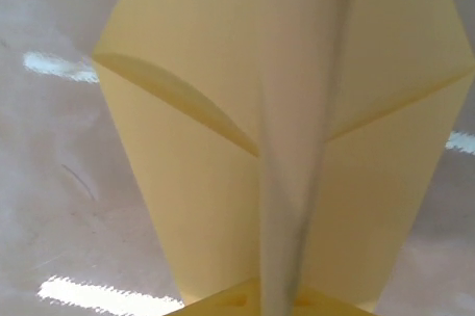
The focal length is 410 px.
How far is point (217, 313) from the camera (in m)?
0.073
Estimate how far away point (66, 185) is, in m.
0.115
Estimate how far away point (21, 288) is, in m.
0.123
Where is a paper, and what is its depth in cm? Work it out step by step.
Position in the image: (181, 75)
Opposite edges: (107, 99), (463, 99)
Span in the image = 463 - 107 = 356 px
Physical span ≈ 9.1 cm
Distance from the camera = focal length * physical span / span in the image = 410 * 9.1 / 356 = 10.5 cm
